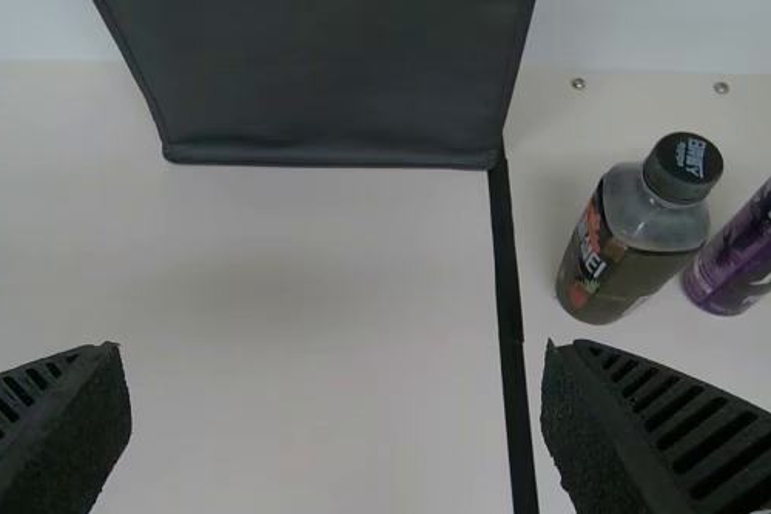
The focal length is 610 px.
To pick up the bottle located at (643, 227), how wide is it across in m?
0.075 metres
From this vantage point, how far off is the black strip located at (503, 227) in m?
0.521 metres
